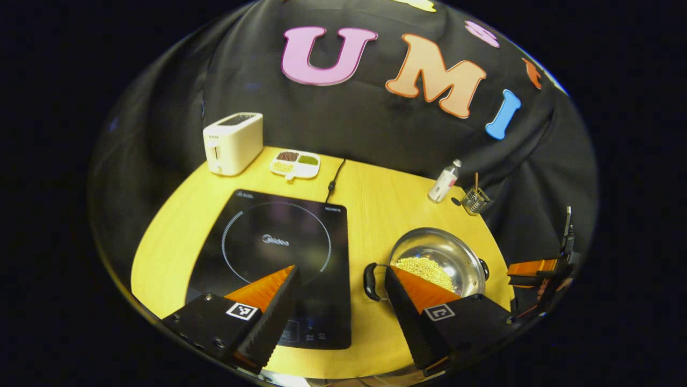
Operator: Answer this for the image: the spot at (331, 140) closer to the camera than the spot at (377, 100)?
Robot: no
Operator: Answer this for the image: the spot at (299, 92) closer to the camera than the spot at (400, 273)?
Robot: no
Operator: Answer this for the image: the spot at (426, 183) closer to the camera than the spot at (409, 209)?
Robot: no
